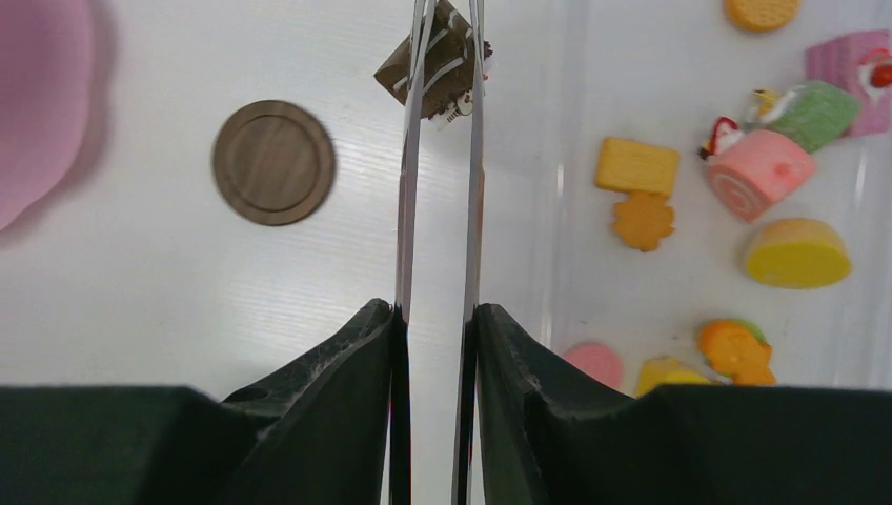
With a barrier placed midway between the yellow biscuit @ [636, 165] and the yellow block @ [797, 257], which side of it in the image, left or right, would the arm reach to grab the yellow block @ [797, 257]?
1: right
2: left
1: right
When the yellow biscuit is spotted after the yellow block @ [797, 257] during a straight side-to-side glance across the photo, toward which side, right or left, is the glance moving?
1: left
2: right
1: left
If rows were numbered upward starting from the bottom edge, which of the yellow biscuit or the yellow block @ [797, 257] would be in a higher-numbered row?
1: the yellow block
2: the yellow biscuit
2: the yellow biscuit
